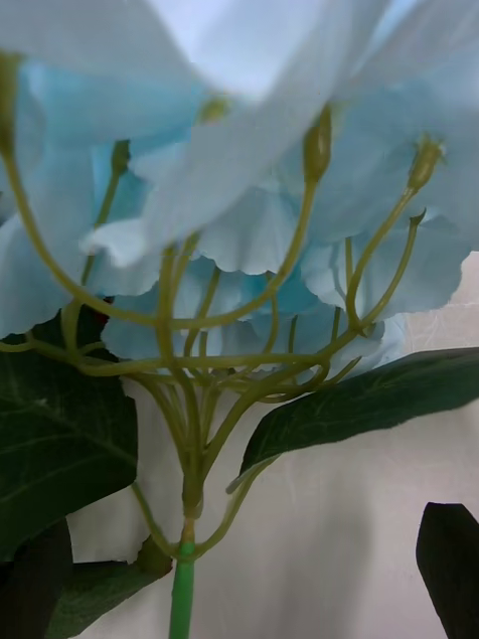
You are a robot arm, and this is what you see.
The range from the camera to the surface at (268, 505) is 12.9 centimetres.
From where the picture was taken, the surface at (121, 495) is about 13.2 centimetres away.
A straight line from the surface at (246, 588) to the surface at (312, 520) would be 3.0 centimetres long.
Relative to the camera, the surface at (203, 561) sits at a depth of 12.7 centimetres.
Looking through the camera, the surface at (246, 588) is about 12.5 centimetres away.
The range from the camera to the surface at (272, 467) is 13.2 centimetres.
